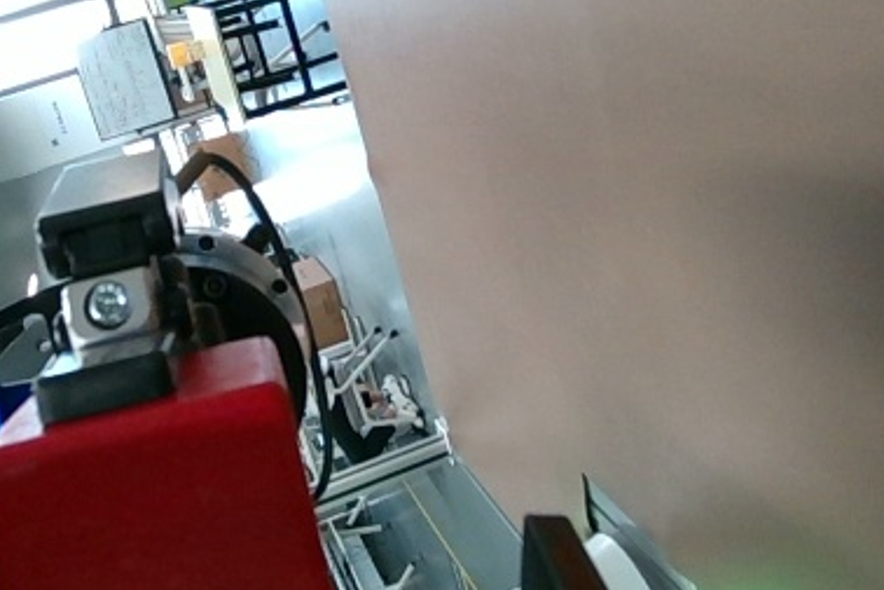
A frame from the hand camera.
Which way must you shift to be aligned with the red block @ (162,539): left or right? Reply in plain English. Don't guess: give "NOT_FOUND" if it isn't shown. left
